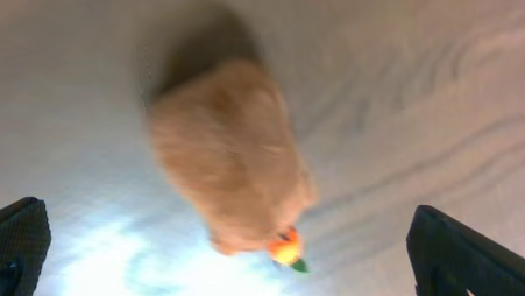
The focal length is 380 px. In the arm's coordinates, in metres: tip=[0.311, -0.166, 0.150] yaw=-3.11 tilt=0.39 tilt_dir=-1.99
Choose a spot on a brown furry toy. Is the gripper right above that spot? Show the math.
Brown furry toy: at (221, 134)
Going straight down, the gripper lands at: (189, 151)
Error right in the image ≈ 0.015 m
Error up in the image ≈ 0.009 m
Image right, in the arm's axes = (cos(yaw), sin(yaw)) = (cos(-3.11), sin(-3.11)) = (-1.000, -0.032)
Image up, in the arm's axes = (-sin(yaw), cos(yaw)) = (0.032, -1.000)
Move = error right × image right + error up × image up = 0.015 × (-1.000, -0.032) + 0.009 × (0.032, -1.000) = (-0.015, -0.009) m
Target = tip + move = (0.311, -0.166) + (-0.015, -0.009) = (0.296, -0.175) m
Length of the move = √((-0.015)² + (-0.009)²) = 0.017 m
Lined up (within 0.02 m)? 0.017 < 0.02, so yes
